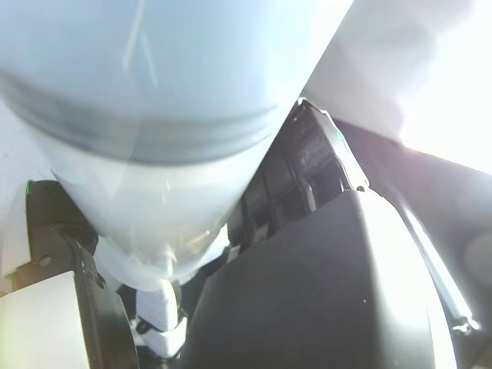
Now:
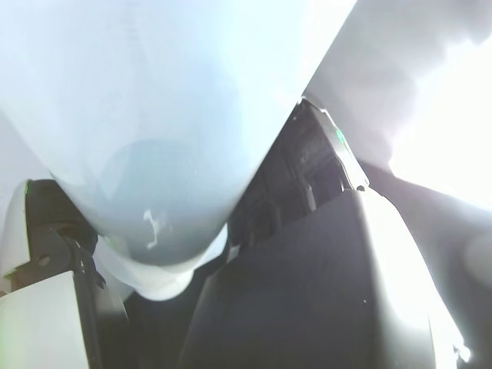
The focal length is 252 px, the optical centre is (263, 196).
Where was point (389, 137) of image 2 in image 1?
[401, 106]
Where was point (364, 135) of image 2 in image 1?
[375, 105]
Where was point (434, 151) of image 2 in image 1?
[449, 119]
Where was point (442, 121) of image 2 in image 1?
[458, 86]
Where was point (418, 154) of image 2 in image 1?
[431, 124]
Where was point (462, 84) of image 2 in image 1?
[482, 44]
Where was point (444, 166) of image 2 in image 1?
[459, 136]
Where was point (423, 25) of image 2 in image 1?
out of view
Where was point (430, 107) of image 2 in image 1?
[447, 71]
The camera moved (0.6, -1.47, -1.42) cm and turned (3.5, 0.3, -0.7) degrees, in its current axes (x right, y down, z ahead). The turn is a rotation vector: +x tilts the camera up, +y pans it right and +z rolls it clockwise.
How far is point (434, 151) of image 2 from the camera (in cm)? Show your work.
In image 1: (449, 119)
Lens distortion: small
With the camera's turn undone = (449, 119) rotated by (-3.5, -0.3, 0.7) degrees = (445, 138)
Parallax in y = 138 - 151 = -13 px
Pixels from centre = 138 - 196 = -58 px
Depth = (focal length * move down - pixels from centre * move ahead) / parallax = (252 * (-1.47) - (-58) * (-1.42)) / (-13) = (-370.44 - 82.36) / (-13) = -452.8 / (-13) = 34.8 cm
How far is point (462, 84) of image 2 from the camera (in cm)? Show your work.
In image 1: (482, 44)
Lens distortion: too large to triangulate
Depth by eye: about 30.0 cm
